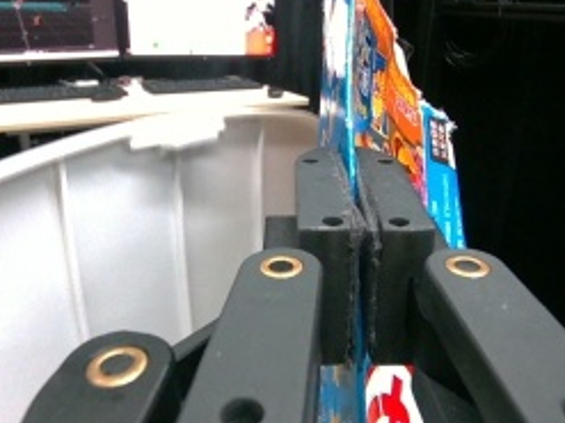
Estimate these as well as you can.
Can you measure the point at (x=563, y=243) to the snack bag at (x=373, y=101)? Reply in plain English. It's about 1.30 metres.
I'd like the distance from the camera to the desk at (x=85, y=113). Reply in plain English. 1.49 metres, roughly.
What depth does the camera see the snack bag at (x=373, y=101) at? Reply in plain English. I'd say 0.15 metres.
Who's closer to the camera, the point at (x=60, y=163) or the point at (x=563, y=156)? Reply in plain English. The point at (x=60, y=163), I think.
